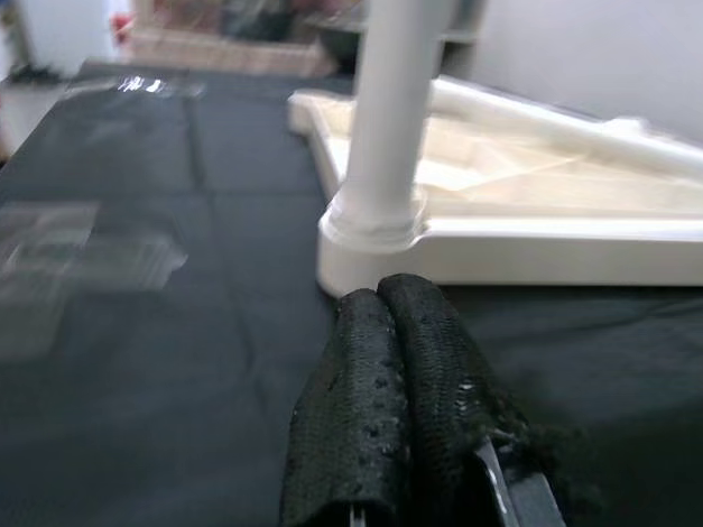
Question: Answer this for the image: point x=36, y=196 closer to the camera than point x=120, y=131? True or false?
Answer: True.

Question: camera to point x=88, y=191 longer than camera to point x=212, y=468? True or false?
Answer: True.

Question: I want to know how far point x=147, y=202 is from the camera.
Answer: Roughly 32.1 centimeters from the viewpoint.

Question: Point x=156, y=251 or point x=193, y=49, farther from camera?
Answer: I think point x=193, y=49.

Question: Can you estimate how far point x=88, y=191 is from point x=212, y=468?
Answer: Approximately 25.1 centimeters.

